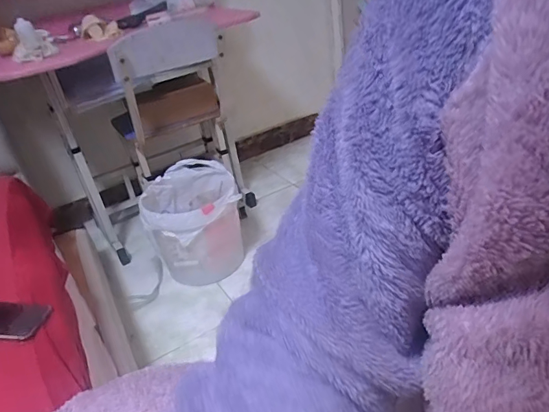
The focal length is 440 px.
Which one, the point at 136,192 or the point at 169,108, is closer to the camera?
the point at 169,108

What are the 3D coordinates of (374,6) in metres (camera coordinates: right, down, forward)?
(0.052, -0.103, 0.229)

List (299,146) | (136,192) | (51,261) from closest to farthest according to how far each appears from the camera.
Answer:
(51,261) → (136,192) → (299,146)

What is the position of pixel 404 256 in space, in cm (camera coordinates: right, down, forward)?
(7.2, 2.8, 24.5)

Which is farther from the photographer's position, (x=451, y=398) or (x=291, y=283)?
(x=291, y=283)

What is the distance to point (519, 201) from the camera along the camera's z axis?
175 mm

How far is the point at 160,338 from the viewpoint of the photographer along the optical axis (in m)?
1.114

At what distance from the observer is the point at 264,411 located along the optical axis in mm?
265

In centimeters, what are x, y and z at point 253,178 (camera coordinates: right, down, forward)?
(-8.8, -11.6, 185.9)

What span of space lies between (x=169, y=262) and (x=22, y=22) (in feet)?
2.404

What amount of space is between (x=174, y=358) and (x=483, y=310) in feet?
3.210

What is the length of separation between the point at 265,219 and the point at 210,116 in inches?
16.59

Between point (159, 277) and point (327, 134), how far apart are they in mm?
1254

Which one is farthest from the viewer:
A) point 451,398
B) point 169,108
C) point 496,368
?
point 169,108

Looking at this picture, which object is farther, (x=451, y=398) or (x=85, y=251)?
(x=85, y=251)

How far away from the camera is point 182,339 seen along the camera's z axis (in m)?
1.113

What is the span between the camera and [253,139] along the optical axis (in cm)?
200.1

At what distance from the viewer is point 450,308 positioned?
0.239m

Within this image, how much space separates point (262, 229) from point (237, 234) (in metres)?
0.241

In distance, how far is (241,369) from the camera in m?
0.283

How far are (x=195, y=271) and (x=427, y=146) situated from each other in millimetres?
1178

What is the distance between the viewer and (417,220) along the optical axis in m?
0.229

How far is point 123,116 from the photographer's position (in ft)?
4.709
